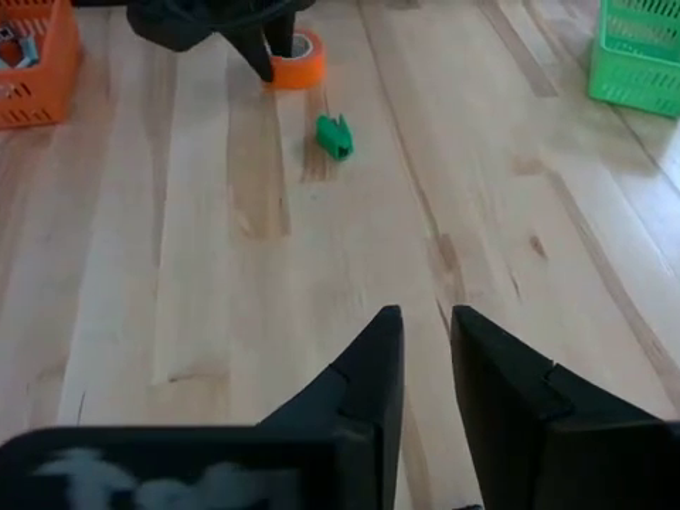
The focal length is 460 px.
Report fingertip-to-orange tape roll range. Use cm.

about 35.6 centimetres

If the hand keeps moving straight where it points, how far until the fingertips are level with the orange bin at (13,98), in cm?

about 26.0 centimetres

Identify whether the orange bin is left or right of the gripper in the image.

left

